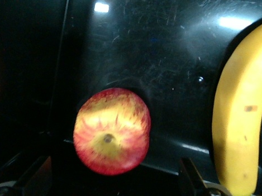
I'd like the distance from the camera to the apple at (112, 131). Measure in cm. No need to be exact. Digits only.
17

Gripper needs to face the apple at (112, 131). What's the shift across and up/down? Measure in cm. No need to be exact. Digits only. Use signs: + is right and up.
[0, 3]

